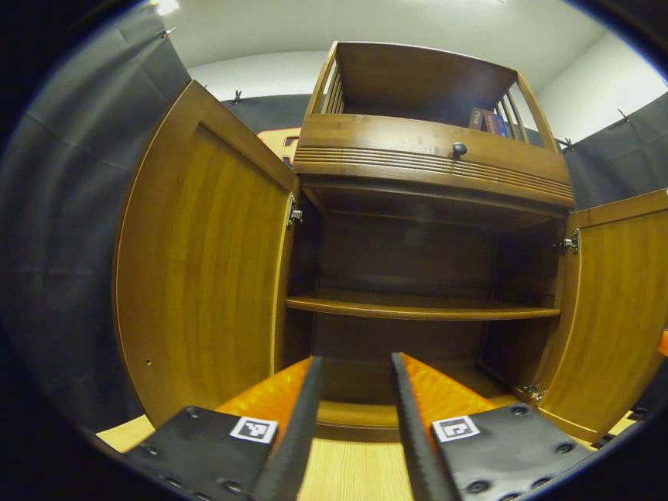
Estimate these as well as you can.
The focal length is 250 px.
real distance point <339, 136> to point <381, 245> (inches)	16
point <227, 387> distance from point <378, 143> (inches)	19
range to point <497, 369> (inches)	21
